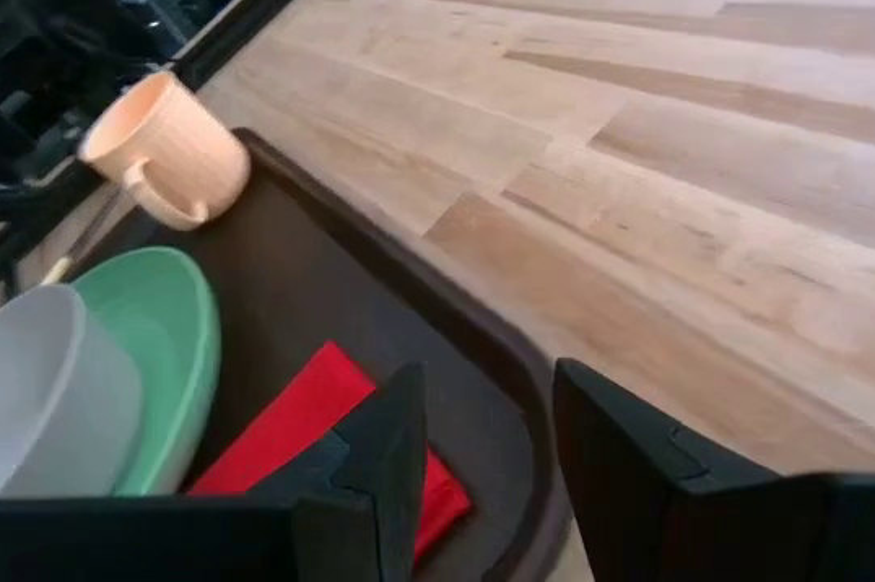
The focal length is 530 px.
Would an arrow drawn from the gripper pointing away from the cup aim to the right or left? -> Right.
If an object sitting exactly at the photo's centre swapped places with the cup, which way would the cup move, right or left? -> Right.
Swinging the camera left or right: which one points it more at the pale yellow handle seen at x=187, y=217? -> Left.
